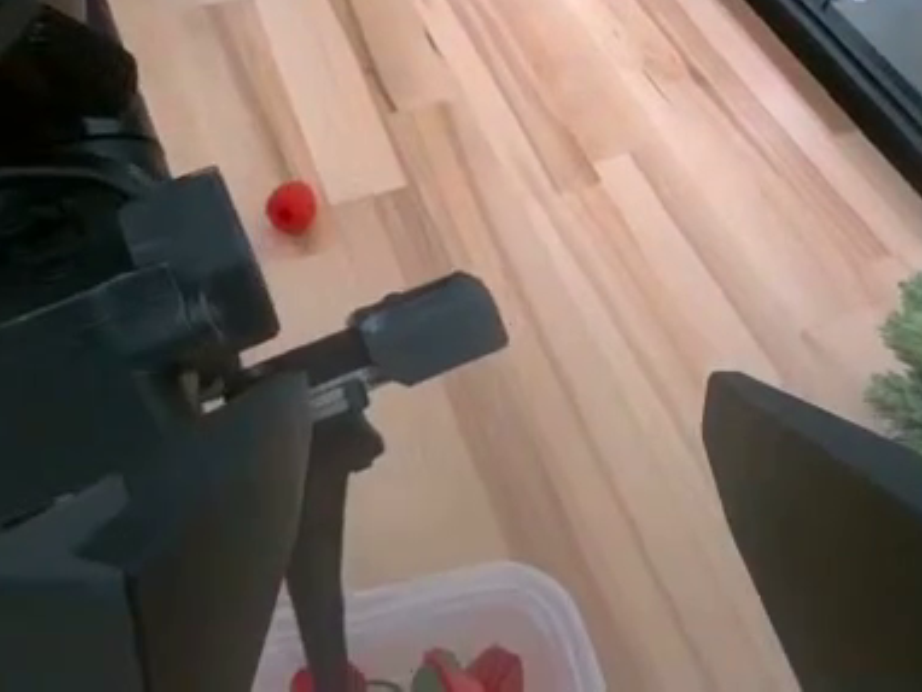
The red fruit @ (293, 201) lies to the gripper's left.
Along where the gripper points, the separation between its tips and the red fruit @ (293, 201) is ten inches.
